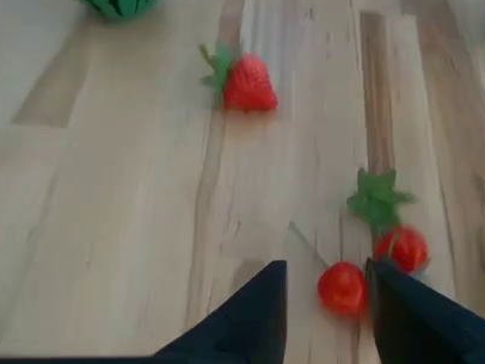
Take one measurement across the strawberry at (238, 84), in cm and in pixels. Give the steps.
True size ~ 2.9 cm
Edges: (238, 57), (238, 109)
Size in the image = 109 - 57 = 52 px
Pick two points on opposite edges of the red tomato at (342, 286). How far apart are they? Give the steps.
True size ~ 2.5 cm
Edges: (342, 261), (342, 314)
Size in the image = 314 - 261 = 53 px
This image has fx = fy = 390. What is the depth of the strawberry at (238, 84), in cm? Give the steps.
Depth = focal length * true size / size in the image = 390 * 2.9 / 52 = 21.8 cm
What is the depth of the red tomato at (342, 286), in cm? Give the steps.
Depth = focal length * true size / size in the image = 390 * 2.5 / 53 = 18.4 cm
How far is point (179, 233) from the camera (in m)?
0.206
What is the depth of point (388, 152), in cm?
24.1
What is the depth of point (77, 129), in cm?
22.7
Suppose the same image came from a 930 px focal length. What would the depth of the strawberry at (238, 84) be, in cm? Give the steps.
Depth = focal length * true size / size in the image = 930 * 2.9 / 52 = 51.9 cm
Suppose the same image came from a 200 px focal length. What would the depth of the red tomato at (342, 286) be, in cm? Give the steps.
Depth = focal length * true size / size in the image = 200 * 2.5 / 53 = 9.4 cm
